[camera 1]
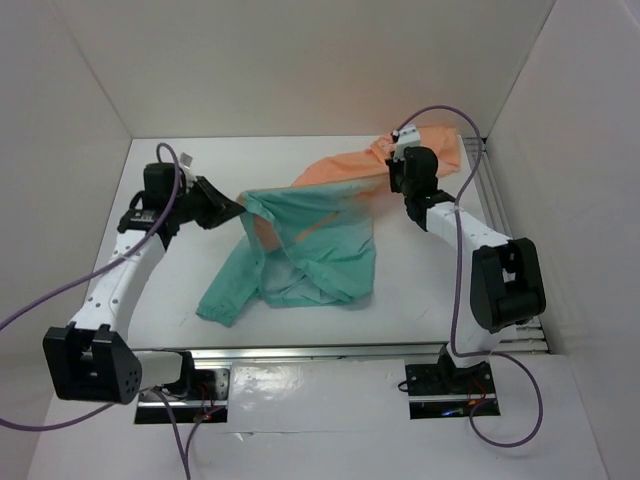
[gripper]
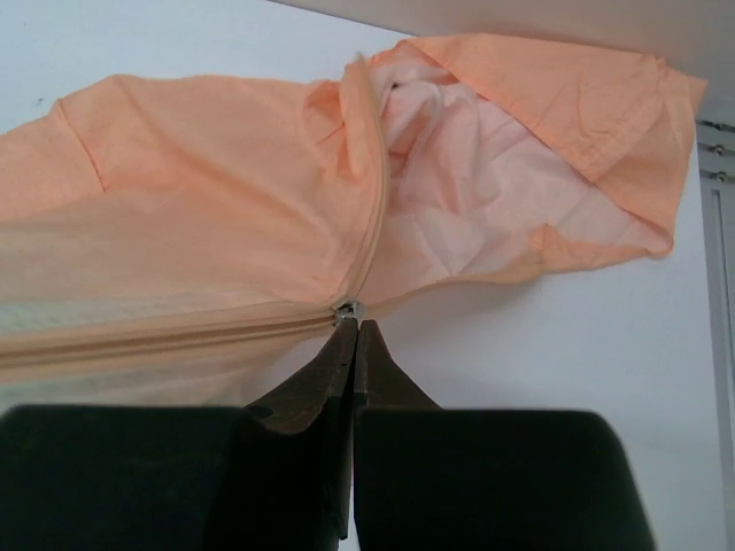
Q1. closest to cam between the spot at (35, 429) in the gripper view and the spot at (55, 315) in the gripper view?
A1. the spot at (35, 429) in the gripper view

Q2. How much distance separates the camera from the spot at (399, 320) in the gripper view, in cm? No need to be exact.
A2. around 32 centimeters

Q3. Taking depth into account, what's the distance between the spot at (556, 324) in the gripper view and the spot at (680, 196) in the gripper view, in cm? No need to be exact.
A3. around 16 centimeters

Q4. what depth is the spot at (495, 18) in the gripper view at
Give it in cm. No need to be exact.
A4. around 36 centimeters

